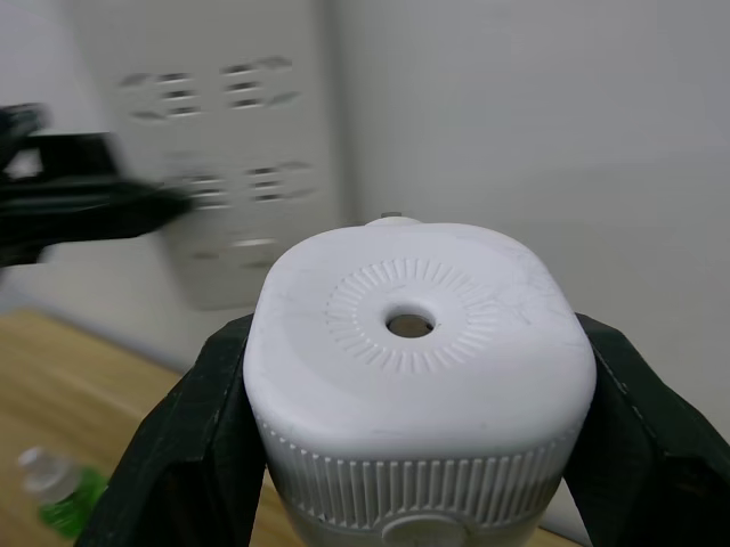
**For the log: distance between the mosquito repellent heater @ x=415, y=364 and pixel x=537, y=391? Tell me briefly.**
Straight line: 1.7cm.

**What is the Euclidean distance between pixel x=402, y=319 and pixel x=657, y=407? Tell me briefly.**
I get 4.0cm.

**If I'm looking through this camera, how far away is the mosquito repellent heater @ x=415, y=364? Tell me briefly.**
6.7cm from the camera.

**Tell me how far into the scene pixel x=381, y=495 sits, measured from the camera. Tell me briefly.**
That's 6.1cm.

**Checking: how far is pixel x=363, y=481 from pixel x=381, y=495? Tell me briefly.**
0.3cm

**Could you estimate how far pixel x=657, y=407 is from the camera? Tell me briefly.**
Roughly 6.1cm from the viewpoint.

